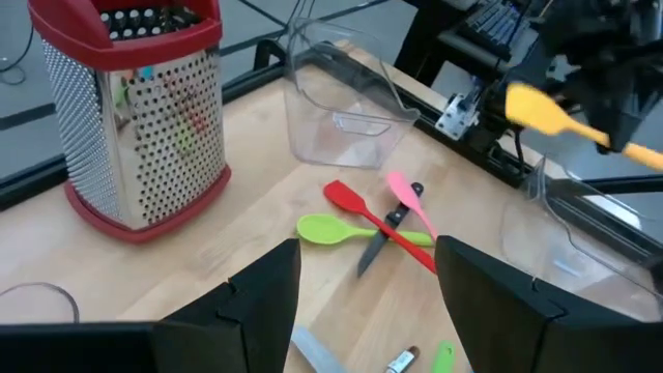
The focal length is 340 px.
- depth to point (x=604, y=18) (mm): 299
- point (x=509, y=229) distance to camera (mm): 526
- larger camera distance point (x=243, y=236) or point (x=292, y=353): point (x=243, y=236)
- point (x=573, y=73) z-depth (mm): 344
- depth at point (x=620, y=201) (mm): 603
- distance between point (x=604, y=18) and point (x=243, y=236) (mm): 412
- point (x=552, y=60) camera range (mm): 349
